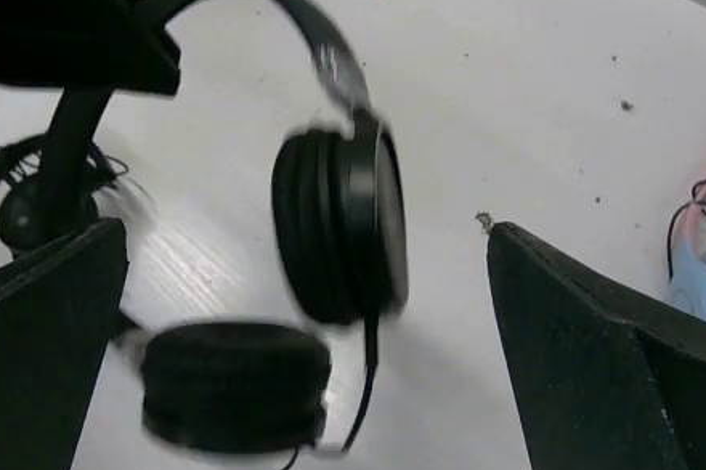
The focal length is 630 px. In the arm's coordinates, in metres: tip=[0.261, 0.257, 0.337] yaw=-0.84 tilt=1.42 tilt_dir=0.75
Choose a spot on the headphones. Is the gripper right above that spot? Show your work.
Headphones: pixel (339, 207)
Spot straight below the gripper: (322, 300)
Gap right in the picture ≈ 0.006 m
Gap up in the picture ≈ 0.022 m
Picture right, in the arm's axes = (cos(yaw), sin(yaw)) = (cos(-0.84), sin(-0.84)) = (0.667, -0.745)
Picture up, in the arm's axes = (-sin(yaw), cos(yaw)) = (0.745, 0.667)
Move = gap right * picture right + gap up * picture up = 0.006 * (0.667, -0.745) + 0.022 * (0.745, 0.667) = (0.020, 0.010) m
Goal = tip + move = (0.261, 0.257) + (0.020, 0.010) = (0.281, 0.267) m
Distance to move = sqrt(0.020^2 + 0.010^2) = 0.022 m
Lined up (within 0.02 m)? 0.022 >= 0.02, so no
